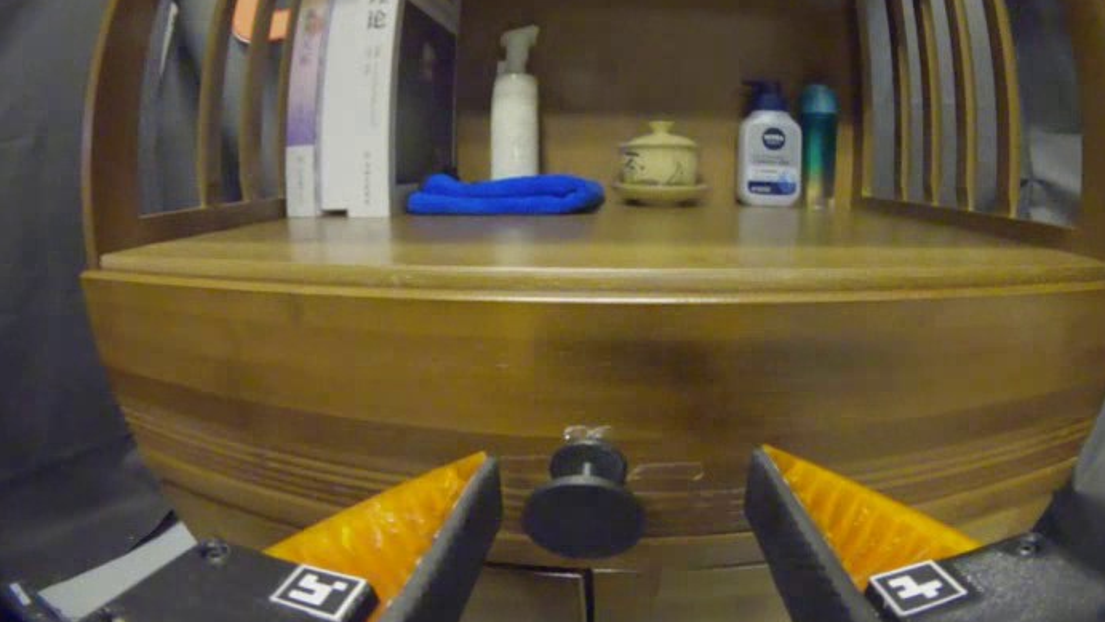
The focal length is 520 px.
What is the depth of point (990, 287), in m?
0.17
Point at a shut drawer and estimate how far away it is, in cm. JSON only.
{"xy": [611, 379], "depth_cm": 16.5}
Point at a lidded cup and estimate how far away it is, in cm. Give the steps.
Position in the image: (659, 159)
Opposite edges: (619, 163), (699, 163)
Size in the image = 699 - 619 = 80 px
Physical size: about 6.9 cm
Depth = focal length * physical size / size in the image = 520 * 6.9 / 80 = 44.9 cm
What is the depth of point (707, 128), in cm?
50.5
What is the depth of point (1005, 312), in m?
0.16
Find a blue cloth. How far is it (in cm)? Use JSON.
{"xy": [507, 194], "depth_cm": 36.7}
